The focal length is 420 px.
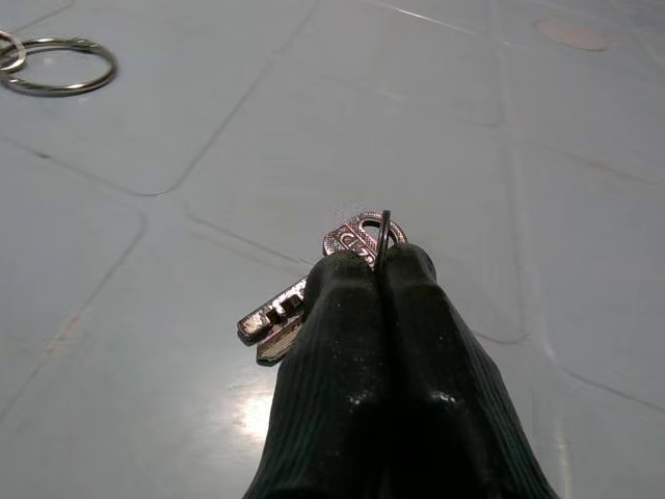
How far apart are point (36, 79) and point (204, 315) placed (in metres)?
0.126

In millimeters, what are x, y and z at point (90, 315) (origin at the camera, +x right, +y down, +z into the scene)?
(-57, 17, 100)

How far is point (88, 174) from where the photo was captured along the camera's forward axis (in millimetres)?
132

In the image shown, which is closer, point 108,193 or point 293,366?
point 293,366

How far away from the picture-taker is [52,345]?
9.4 cm

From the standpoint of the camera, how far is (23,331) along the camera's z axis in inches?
3.76

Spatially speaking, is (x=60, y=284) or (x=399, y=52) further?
(x=399, y=52)

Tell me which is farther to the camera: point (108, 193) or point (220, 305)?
point (108, 193)

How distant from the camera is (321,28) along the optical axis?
0.233 metres

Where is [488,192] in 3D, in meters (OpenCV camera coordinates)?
(0.059, -0.020, 0.157)

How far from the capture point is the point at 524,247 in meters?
0.139

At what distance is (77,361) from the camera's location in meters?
0.093

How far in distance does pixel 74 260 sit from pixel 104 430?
0.154 feet

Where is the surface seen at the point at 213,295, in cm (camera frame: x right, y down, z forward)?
(-3.0, 1.3, 10.9)

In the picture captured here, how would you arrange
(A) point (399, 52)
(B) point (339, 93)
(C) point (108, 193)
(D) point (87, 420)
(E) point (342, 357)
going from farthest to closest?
(A) point (399, 52)
(B) point (339, 93)
(C) point (108, 193)
(D) point (87, 420)
(E) point (342, 357)

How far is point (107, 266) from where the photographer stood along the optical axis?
0.110 metres

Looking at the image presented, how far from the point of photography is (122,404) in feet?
0.289

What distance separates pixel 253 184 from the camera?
0.139 metres

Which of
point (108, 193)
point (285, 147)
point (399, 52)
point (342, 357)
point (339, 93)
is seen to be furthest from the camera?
point (399, 52)

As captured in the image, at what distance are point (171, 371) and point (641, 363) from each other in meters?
0.124

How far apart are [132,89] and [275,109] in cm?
5.6

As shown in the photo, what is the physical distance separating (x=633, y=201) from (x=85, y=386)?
197 millimetres

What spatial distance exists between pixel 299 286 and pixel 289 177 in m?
0.047
